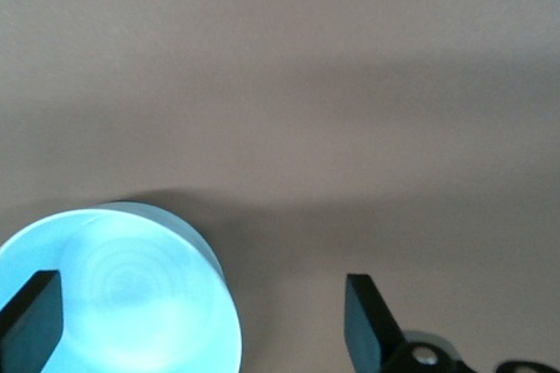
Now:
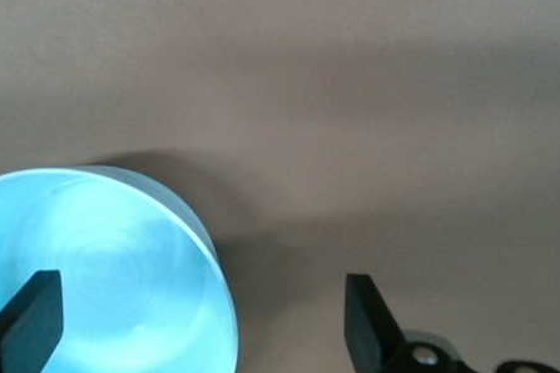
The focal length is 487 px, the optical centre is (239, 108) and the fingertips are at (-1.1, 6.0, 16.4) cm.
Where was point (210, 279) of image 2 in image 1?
[218, 293]
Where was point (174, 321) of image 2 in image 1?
[187, 328]
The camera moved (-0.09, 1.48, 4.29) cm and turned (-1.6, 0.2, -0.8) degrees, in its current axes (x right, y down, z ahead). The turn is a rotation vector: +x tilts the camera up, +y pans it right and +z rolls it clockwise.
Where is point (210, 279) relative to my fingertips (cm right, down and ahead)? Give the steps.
In image 1: (218, 293)
Lens distortion: small
Corrected for the turn = (218, 293) rotated by (1.6, -0.2, 0.8) degrees = (214, 277)
Shift in x = 214 − 210 = 4 px, too small to triangulate
Depth by eye ≈ 19.8 cm
Right of the camera = (x − centre x) × depth ÷ focal length = (210 − 239) × 19.8 ÷ 487 = -1.2 cm
Down from the camera = (y − centre y) × depth ÷ focal length = (279 − 108) × 19.8 ÷ 487 = 7.0 cm
Offset = (right, down, depth) − fingertips = (-1.2, 7.0, 19.8) − (-1.1, 6.0, 16.4) = (-0.1, 1.0, 3.4) cm
Is that point where the fingertips would close? no
